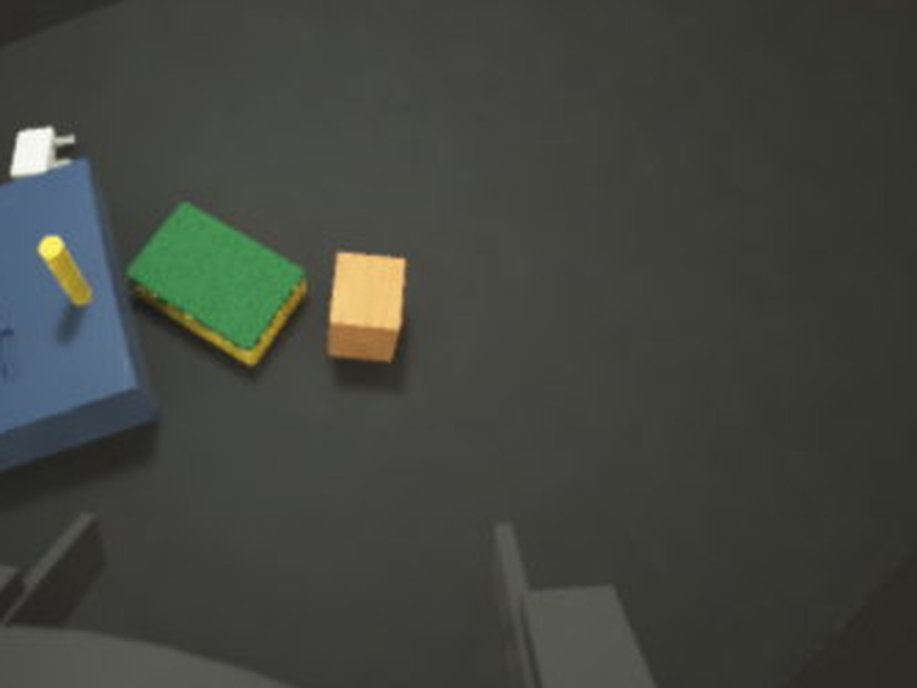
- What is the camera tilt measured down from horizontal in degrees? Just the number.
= 66
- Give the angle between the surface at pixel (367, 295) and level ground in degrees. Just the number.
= 0
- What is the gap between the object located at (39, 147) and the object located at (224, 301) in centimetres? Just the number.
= 11
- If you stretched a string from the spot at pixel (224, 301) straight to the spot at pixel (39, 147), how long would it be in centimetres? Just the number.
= 20
